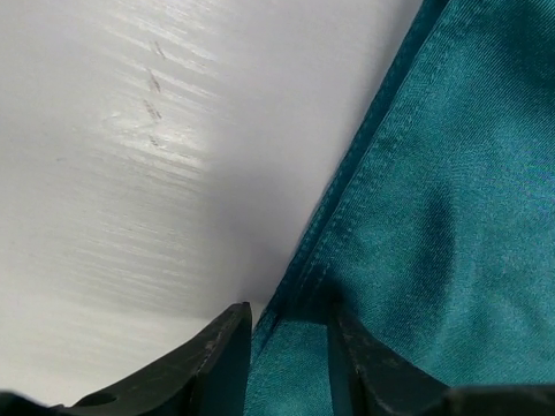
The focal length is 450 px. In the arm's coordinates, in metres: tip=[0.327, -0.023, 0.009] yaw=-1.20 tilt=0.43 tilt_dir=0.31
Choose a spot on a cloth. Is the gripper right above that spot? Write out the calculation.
Cloth: pixel (491, 228)
Where the gripper would land: (288, 309)
Offset right in the image ≈ 0.065 m
Offset up in the image ≈ 0.025 m
Image right, in the arm's axes = (cos(yaw), sin(yaw)) = (cos(-1.20), sin(-1.20)) = (0.362, -0.932)
Image up, in the arm's axes = (-sin(yaw), cos(yaw)) = (0.932, 0.362)
Move = offset right × image right + offset up × image up = 0.065 × (0.362, -0.932) + 0.025 × (0.932, 0.362) = (0.047, -0.052) m
Goal = tip + move = (0.327, -0.023) + (0.047, -0.052) = (0.374, -0.075) m
Distance to move = √(0.047² + (-0.052)²) = 0.070 m
Lined up (within 0.02 m)? 0.070 ≥ 0.02, so no
